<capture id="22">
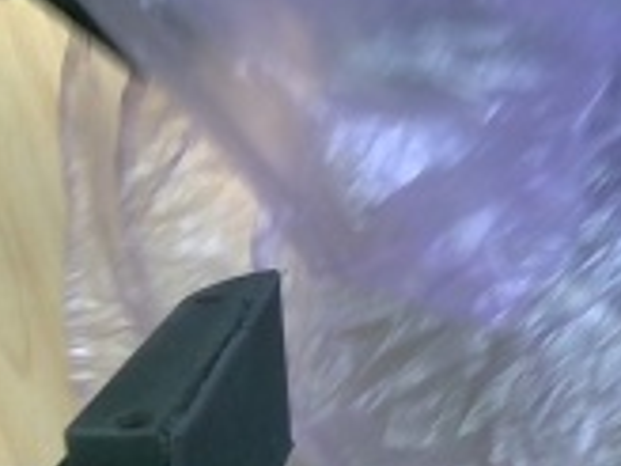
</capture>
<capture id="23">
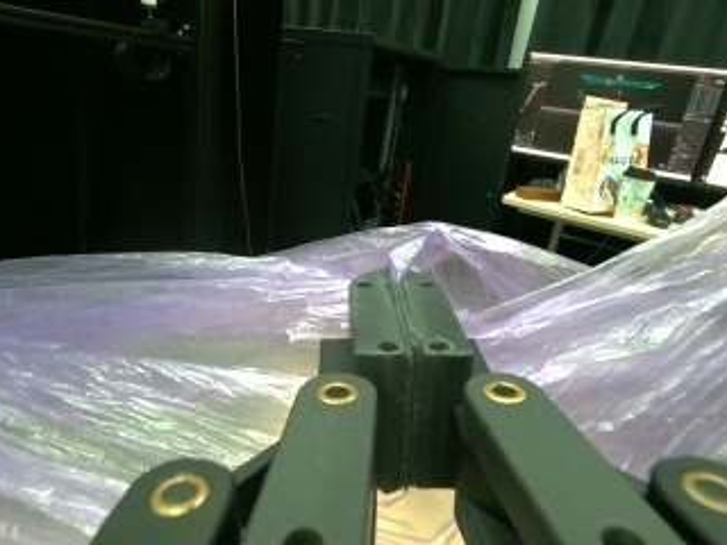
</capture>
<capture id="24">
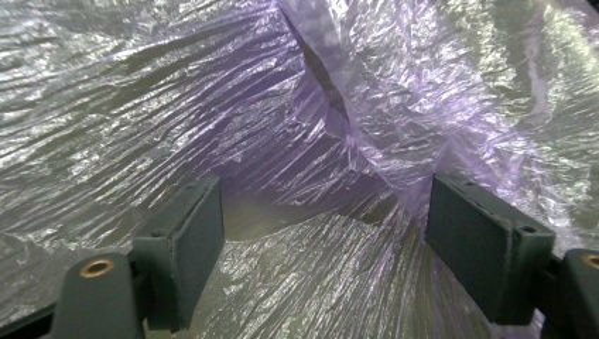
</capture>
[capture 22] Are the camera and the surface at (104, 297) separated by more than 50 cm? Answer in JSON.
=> {"result": false}
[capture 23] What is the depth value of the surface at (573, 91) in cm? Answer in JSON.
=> {"result_cm": 168}
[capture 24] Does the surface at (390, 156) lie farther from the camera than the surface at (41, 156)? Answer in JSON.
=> {"result": true}
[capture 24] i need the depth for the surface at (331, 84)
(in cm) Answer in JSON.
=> {"result_cm": 13}
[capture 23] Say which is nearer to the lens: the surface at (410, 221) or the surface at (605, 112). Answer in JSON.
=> {"result": "surface at (605, 112)"}
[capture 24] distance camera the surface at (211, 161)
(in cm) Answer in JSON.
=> {"result_cm": 11}
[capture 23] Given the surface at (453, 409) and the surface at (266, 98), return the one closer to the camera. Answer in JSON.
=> {"result": "surface at (453, 409)"}
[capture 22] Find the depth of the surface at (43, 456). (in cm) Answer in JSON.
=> {"result_cm": 30}
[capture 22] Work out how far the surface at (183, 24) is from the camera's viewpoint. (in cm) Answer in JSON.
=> {"result_cm": 21}
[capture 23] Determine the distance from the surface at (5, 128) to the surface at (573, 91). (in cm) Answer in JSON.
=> {"result_cm": 170}
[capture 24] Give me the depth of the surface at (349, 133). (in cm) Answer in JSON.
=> {"result_cm": 13}
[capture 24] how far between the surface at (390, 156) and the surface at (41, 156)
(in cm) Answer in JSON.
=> {"result_cm": 12}
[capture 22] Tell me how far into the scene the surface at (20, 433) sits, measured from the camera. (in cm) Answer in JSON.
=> {"result_cm": 31}
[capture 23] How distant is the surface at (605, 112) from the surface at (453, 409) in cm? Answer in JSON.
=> {"result_cm": 152}
